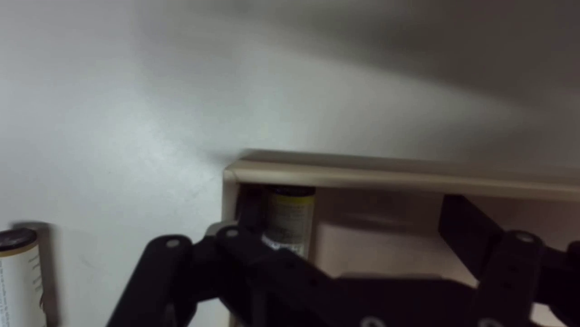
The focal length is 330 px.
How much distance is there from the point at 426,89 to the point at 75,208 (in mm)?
196

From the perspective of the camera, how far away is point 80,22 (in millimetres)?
163

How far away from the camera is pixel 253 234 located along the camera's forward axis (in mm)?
125

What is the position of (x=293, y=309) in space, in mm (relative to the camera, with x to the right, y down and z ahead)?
(0, 36, 82)

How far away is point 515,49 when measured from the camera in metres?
0.16

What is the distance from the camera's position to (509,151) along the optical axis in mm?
173

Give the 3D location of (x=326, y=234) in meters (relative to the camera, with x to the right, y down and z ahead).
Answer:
(0.019, 0.038, 0.183)

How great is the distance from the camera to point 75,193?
180mm

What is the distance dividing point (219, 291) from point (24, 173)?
138 mm

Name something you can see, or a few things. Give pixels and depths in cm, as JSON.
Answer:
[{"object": "desk", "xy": [113, 113], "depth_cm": 17.1}, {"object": "tray", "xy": [385, 179], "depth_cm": 16.0}, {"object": "loose vial", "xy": [21, 282], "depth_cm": 17.3}]

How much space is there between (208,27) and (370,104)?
89 millimetres

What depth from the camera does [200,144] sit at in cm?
17.4

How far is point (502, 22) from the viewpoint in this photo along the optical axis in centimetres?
16.1

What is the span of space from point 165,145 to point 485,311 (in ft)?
0.51

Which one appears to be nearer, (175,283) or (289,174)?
(175,283)

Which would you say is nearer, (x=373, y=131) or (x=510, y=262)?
(x=510, y=262)

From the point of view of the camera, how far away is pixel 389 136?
172 mm

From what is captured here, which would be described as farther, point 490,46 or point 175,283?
point 490,46
